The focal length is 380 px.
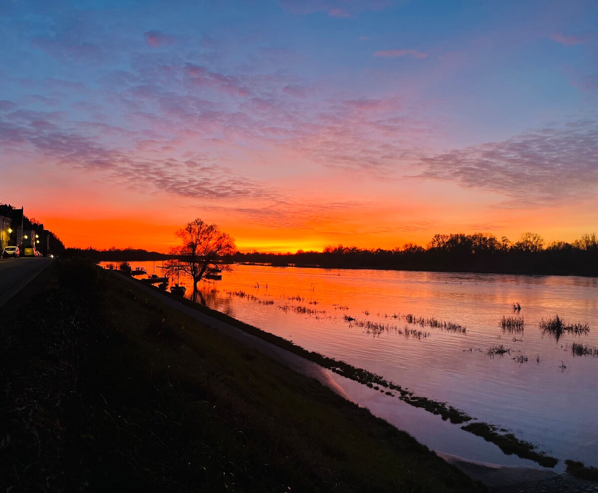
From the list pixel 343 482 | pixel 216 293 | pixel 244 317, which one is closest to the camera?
pixel 343 482

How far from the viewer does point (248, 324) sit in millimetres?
37344

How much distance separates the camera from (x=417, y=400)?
19406mm

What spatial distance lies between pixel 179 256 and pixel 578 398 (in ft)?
223

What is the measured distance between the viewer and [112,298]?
13484 millimetres

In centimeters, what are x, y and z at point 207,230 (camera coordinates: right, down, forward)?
(-1905, -343, 7869)

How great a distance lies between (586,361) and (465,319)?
17.0 metres

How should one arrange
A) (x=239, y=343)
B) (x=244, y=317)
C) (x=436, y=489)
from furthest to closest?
(x=244, y=317), (x=239, y=343), (x=436, y=489)

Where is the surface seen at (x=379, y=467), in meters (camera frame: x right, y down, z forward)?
(2.16, 5.93, 10.12)

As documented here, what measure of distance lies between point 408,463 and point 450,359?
17.5 m

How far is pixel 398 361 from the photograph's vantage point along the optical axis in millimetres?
27016

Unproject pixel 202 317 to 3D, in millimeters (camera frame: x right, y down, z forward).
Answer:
(-7811, 5743, 30438)

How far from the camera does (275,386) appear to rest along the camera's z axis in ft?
46.8

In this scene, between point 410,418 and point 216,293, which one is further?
point 216,293

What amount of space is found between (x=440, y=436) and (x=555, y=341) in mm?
24662

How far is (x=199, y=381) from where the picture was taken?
309 inches

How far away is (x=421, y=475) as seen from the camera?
11.0 meters

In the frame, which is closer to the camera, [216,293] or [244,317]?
[244,317]

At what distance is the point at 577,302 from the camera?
5997cm

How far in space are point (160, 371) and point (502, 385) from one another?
21.9 m

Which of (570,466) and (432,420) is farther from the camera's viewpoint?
(432,420)

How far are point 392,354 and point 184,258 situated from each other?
5543 cm

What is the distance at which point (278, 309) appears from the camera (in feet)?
166
